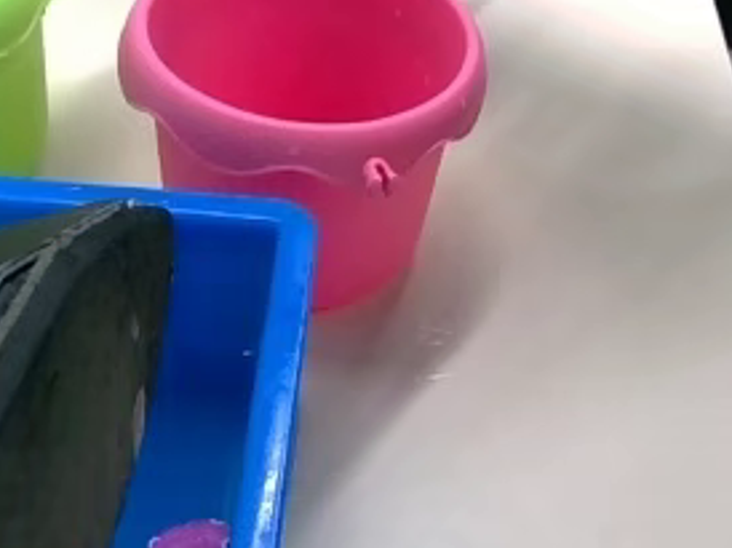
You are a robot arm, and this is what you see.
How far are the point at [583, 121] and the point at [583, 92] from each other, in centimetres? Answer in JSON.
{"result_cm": 2.2}
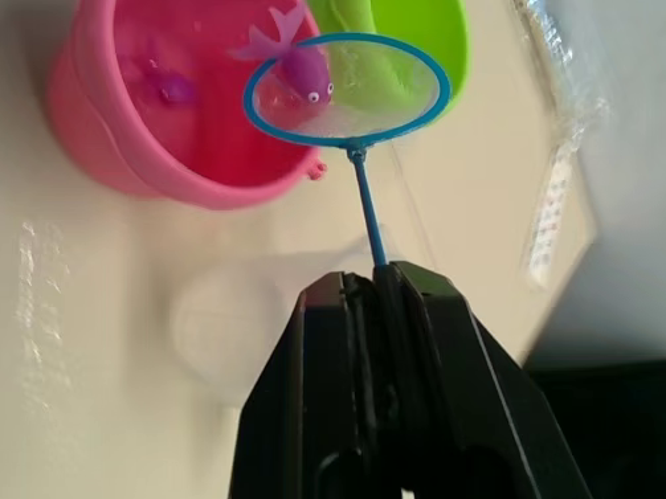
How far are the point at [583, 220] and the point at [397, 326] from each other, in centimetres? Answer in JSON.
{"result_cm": 74.7}
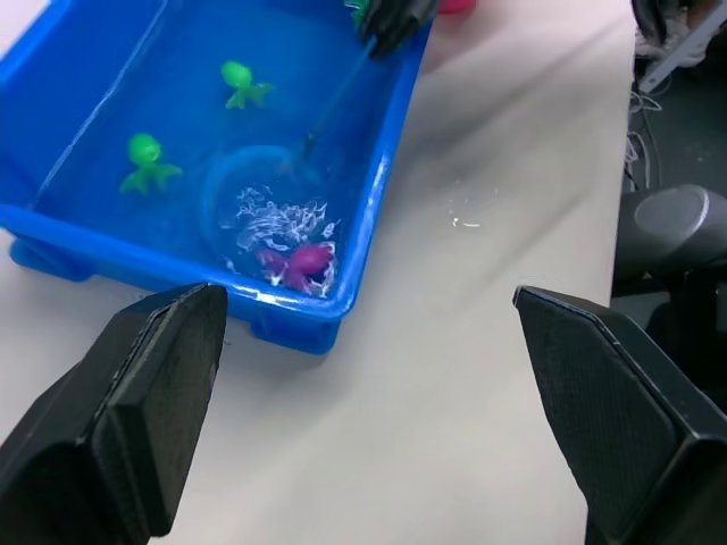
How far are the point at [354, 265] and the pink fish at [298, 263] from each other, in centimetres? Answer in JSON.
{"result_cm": 5.3}
